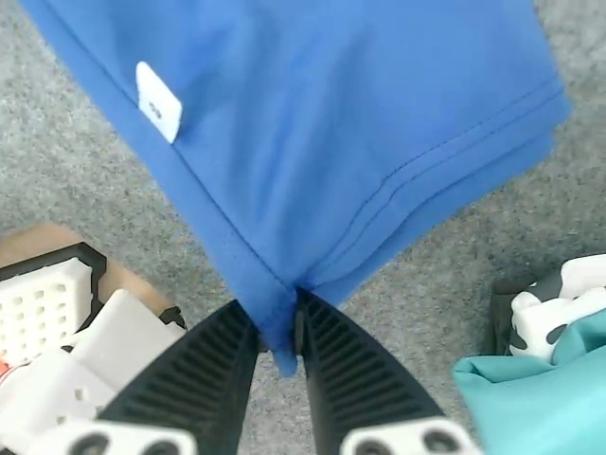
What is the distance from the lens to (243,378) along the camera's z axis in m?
0.105

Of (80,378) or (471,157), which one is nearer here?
(80,378)

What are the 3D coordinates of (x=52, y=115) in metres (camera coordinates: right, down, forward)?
(-0.107, -0.046, 0.176)

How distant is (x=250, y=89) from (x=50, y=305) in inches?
5.41

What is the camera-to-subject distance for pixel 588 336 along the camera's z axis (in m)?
0.173

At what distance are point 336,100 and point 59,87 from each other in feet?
0.369

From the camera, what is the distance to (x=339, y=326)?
114 millimetres

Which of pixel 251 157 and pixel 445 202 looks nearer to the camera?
pixel 251 157

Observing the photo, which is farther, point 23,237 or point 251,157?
point 23,237

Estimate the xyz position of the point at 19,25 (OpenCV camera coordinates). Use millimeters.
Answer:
(-112, -78, 162)

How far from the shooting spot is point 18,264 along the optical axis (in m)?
0.205

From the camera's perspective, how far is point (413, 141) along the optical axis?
162mm

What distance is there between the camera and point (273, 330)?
12.6 centimetres

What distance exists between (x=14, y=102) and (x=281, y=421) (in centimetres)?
20.3

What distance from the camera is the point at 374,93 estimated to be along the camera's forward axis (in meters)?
0.156

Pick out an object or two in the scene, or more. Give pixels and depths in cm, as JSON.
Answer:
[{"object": "blue shirt", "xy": [311, 132], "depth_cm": 15.2}, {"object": "white tag", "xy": [158, 101], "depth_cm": 14.1}]

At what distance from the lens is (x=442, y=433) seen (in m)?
0.075

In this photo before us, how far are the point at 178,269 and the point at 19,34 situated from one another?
0.374 ft
